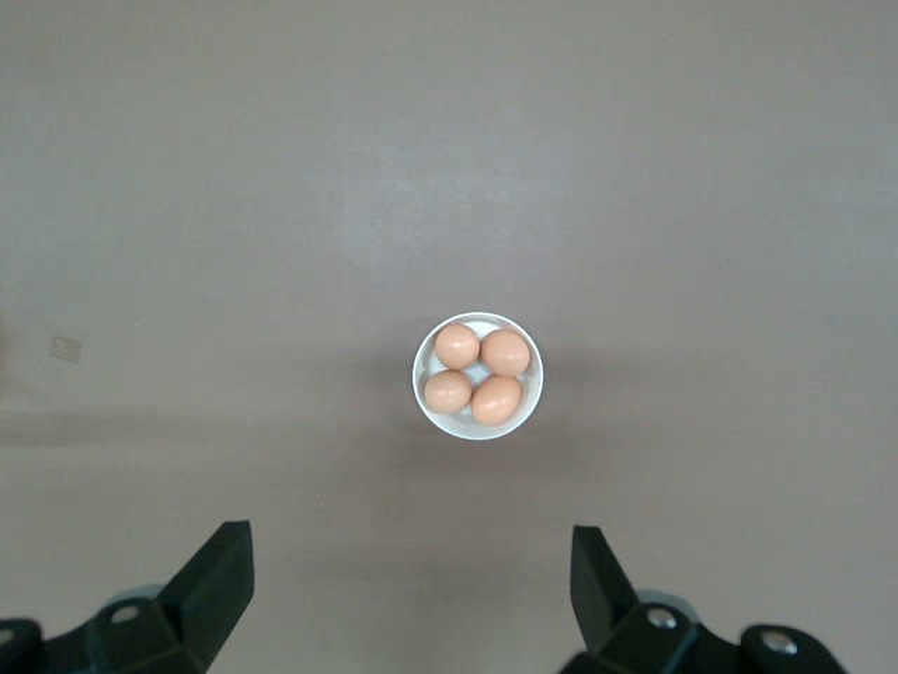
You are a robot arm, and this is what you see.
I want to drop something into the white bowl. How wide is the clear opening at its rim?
About 10.8 centimetres
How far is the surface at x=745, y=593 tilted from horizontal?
About 0°
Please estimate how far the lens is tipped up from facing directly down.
About 7°
